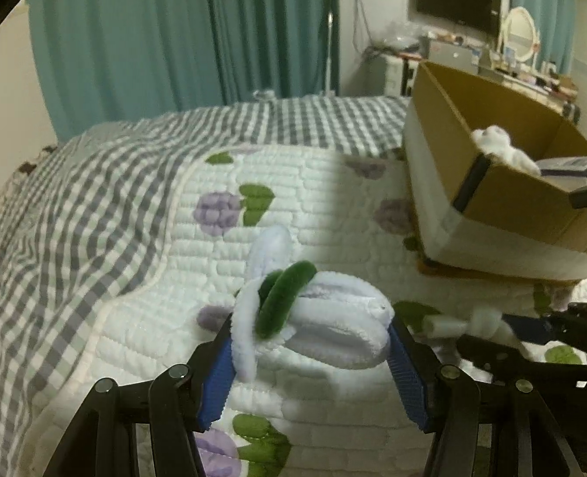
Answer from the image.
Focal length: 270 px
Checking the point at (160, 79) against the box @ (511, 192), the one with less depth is the box @ (511, 192).
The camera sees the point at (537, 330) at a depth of 4.4 inches.
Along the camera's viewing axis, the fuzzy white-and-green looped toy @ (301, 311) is 3.8 inches out.
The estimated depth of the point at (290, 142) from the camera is 12.2 inches.
